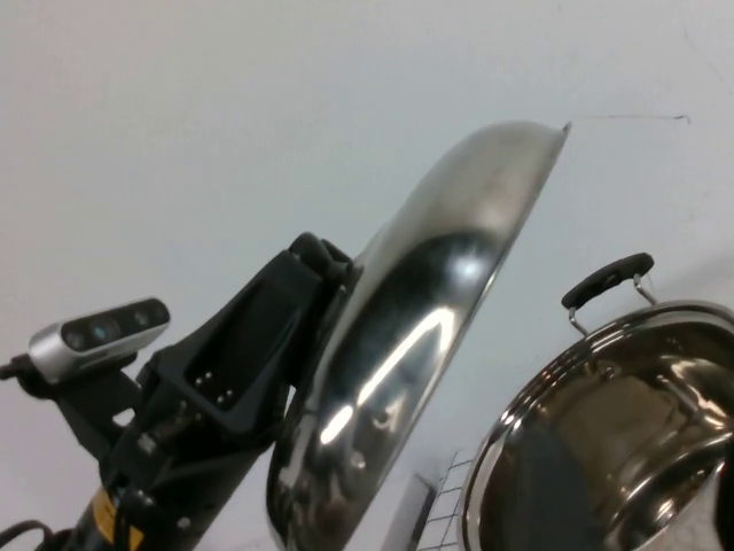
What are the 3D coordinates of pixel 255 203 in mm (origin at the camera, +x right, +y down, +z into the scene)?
(-117, -93, 745)

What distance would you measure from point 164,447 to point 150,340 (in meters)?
0.12

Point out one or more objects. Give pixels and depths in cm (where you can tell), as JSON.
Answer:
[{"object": "black handle", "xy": [610, 279], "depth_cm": 54.0}, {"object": "round shiny steel pot lid", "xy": [424, 311]}]

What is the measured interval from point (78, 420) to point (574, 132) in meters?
0.44

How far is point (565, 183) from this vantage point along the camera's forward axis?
23.87 inches

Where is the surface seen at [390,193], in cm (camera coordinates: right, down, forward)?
(2.5, -9.5, 67.5)

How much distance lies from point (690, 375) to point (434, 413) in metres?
0.38

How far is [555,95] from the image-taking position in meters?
0.56

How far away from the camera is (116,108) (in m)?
0.72

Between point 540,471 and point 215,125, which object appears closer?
point 540,471

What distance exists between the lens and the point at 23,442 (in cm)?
110.3

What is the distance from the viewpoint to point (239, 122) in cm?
68.4

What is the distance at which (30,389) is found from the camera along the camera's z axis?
337 millimetres

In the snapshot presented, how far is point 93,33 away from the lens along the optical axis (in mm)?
677

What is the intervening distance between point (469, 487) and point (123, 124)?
0.51 metres

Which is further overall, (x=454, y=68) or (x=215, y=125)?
(x=215, y=125)

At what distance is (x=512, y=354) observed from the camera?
2.461 feet
